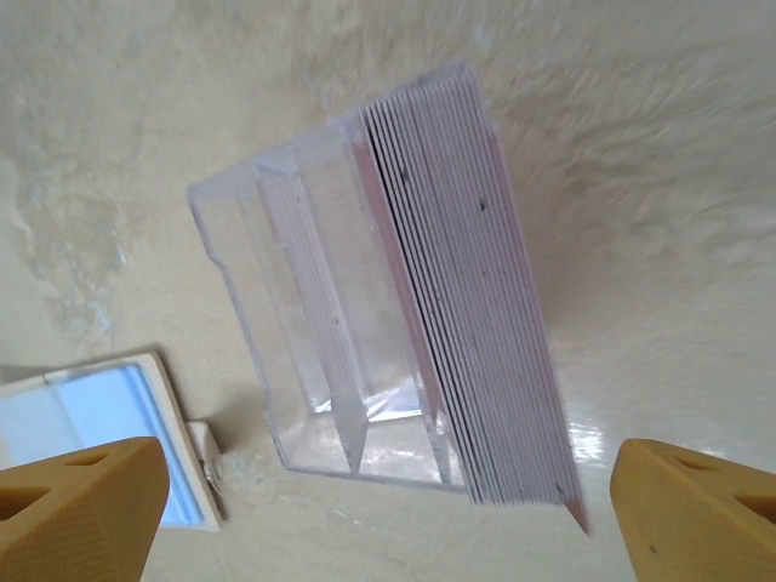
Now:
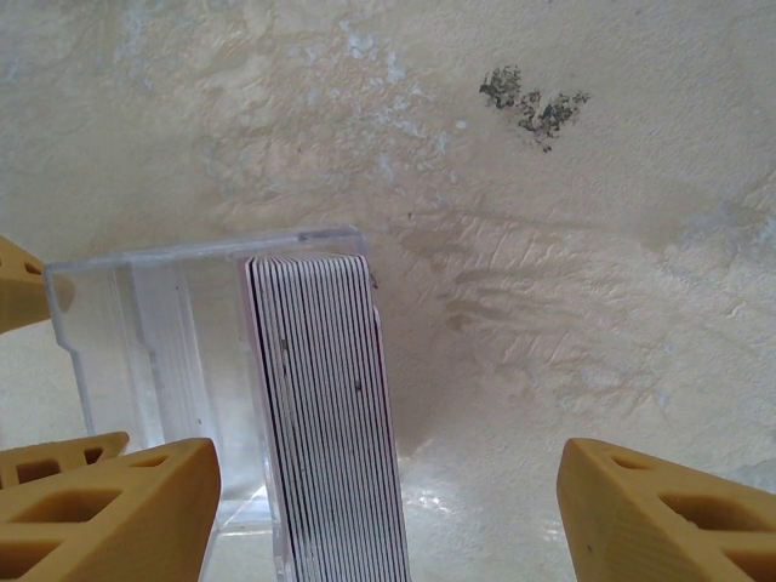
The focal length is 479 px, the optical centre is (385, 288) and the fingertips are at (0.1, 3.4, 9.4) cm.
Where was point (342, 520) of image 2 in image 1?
[487, 346]
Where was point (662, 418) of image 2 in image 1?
out of view
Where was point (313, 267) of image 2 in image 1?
[423, 91]
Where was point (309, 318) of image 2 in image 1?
[425, 142]
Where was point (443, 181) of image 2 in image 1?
[545, 35]
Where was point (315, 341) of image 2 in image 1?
[435, 164]
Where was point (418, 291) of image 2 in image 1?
[532, 163]
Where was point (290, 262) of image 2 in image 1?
[400, 93]
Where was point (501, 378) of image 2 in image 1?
[636, 240]
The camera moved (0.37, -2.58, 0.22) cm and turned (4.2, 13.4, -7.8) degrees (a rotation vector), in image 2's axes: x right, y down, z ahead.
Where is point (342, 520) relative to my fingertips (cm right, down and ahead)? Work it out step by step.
In image 1: (487, 346)
Lens distortion: small
Corrected for the turn = (487, 346) rotated by (-4.2, -13.4, 7.8) degrees = (363, 386)
Disparity in y = 386 - 520 = -134 px
Pixels from centre = 386 - 288 = 98 px
Depth = (focal length · move down - pixels from centre · move ahead) / disparity = (479 · (-2.58) - 98 · 0.22) / (-134) = (-1235.82 - 21.56) / (-134) = -1257.38 / (-134) = 9.4 cm
Right of the camera = (x - centre x) · depth / focal length = (342 - 385) · 9.4 / 479 = -0.8 cm
Down from the camera = (y - centre y) · depth / focal length = (520 - 288) · 9.4 / 479 = 4.6 cm
From the fingertips = (right, down, depth) - fingertips = (-0.8, 4.6, 9.4) - (0.1, 3.4, 9.4) = (-0.9, 1.2, 0.0) cm
Would the fingertips close on that exact spot? maybe
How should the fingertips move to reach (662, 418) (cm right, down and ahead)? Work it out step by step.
In image 1: out of view, so can't triangulate
Estimated depth ≈ 15.2 cm
Right of the camera = (x - centre x) · depth / focal length = (662 - 385) · 15.2 / 479 = 8.8 cm
Down from the camera = (y - centre y) · depth / focal length = (418 - 288) · 15.2 / 479 = 4.1 cm
From the fingertips = (right, down, depth) - fingertips = (8.8, 4.1, 15.2) - (0.1, 3.4, 9.4) = (8.7, 0.7, 5.8) cm
Would the fingertips close on that exact spot? no
